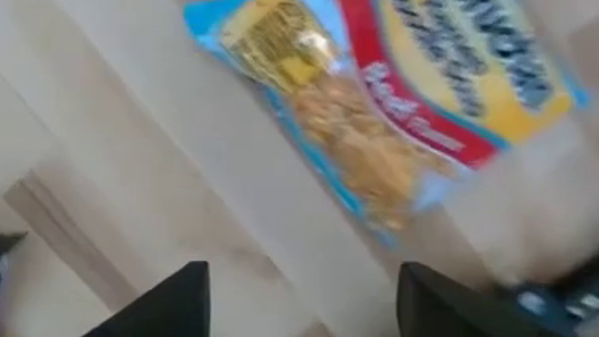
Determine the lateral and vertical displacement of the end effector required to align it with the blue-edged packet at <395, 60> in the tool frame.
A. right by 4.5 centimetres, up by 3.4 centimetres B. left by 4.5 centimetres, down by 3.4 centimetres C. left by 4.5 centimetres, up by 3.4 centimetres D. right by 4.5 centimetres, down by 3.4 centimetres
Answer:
A
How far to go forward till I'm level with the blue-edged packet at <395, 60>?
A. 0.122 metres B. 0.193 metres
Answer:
A
